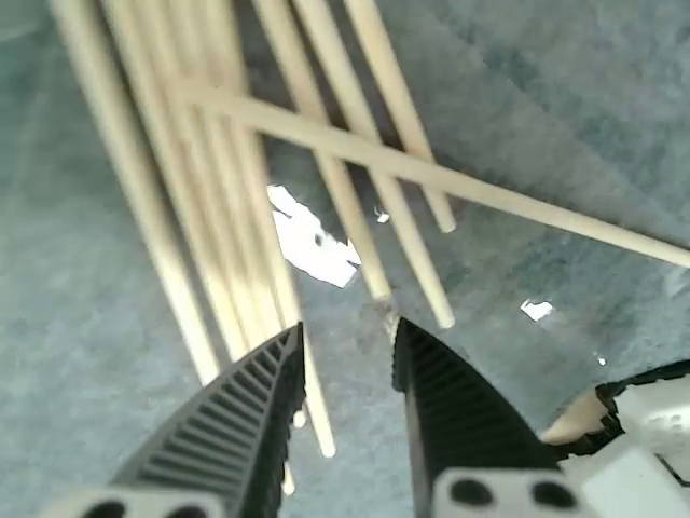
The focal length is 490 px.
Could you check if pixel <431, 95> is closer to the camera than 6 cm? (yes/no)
no
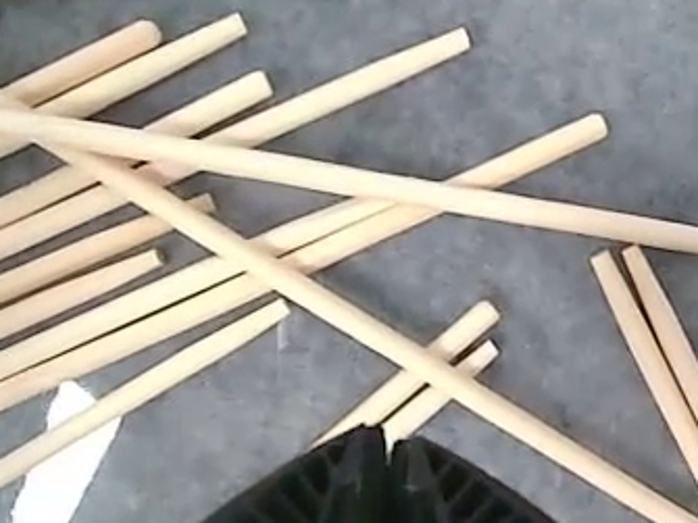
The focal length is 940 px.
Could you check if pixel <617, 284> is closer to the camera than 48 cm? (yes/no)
yes
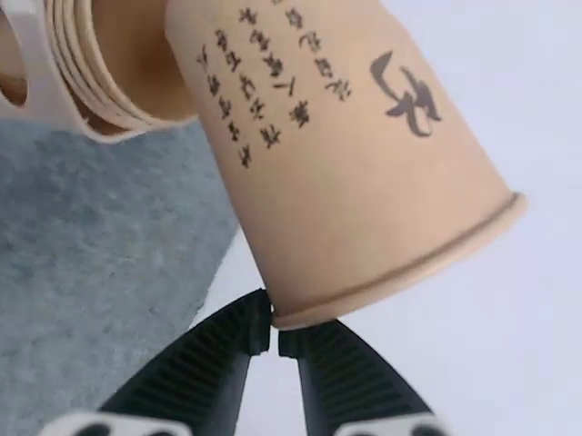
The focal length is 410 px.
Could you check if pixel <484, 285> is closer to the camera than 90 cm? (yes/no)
yes
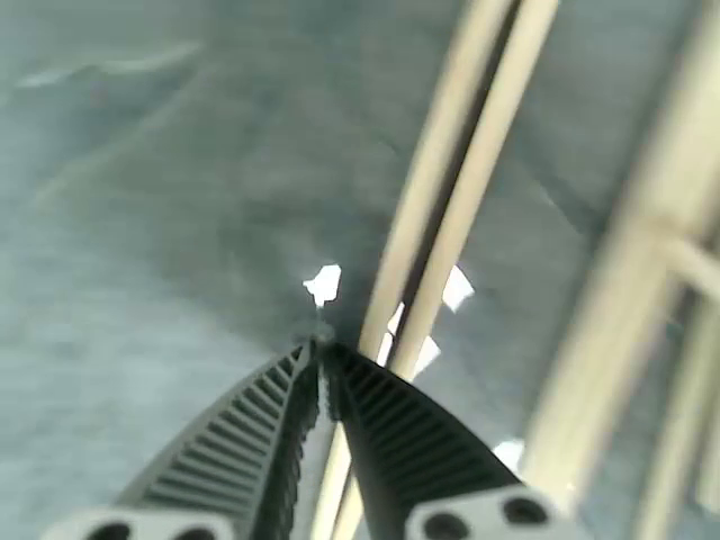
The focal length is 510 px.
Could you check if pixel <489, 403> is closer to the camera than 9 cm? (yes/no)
no
